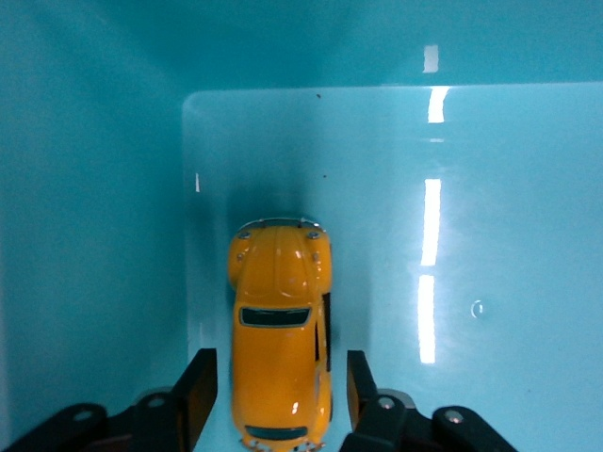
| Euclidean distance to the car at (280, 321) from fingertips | 35 mm |
